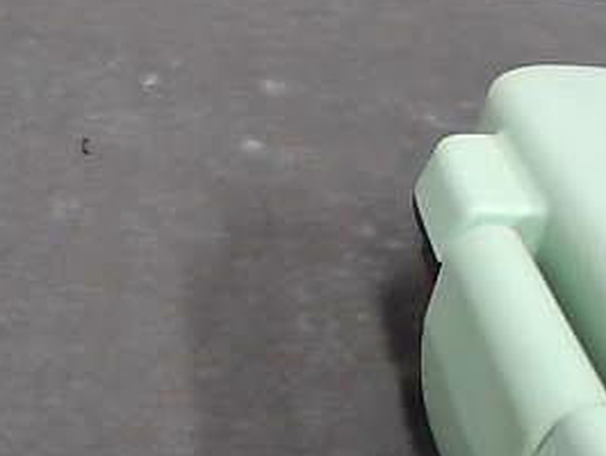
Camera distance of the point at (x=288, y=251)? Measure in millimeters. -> Estimated at 399 millimeters.
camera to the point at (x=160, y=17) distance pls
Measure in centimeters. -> The point at (x=160, y=17) sits about 60.7 centimeters away.
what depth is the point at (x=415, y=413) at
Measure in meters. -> It's about 0.326 meters away.
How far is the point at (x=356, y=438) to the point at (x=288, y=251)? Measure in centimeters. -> Best guess: 10.6 centimeters.
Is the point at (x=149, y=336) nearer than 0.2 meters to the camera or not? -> Nope
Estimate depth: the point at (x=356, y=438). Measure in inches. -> The point at (x=356, y=438) sits about 12.3 inches away.
